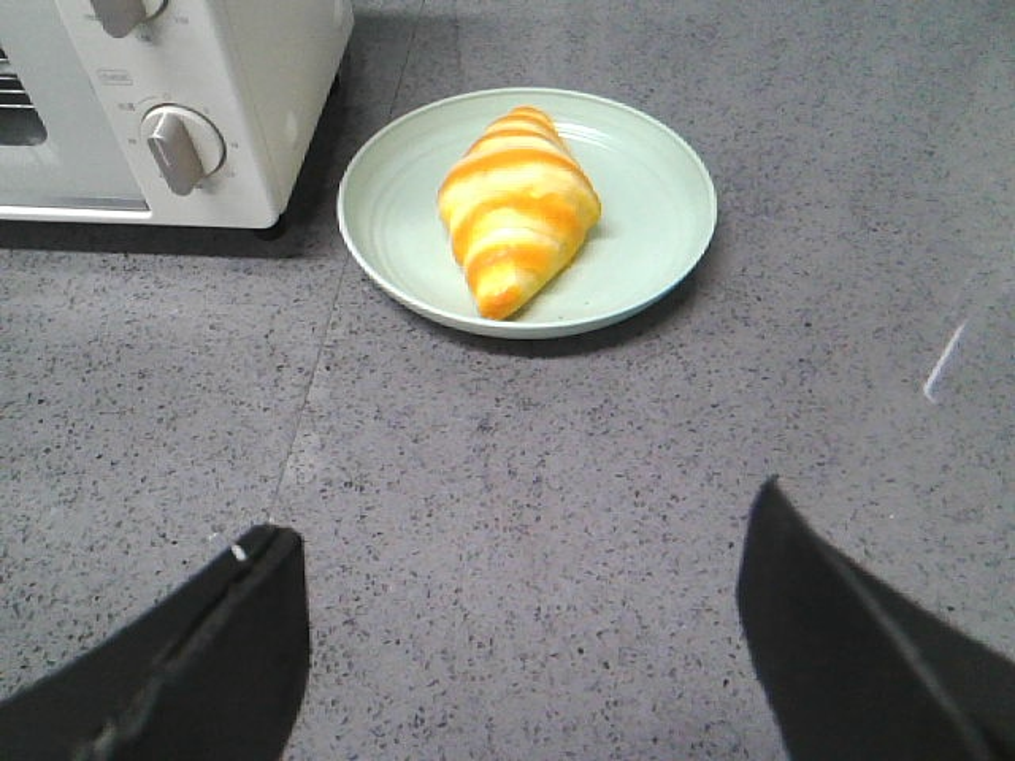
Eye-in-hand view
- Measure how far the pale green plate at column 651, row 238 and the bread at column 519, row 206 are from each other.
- roughly 8.3 centimetres
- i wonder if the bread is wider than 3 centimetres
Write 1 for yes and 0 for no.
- 1
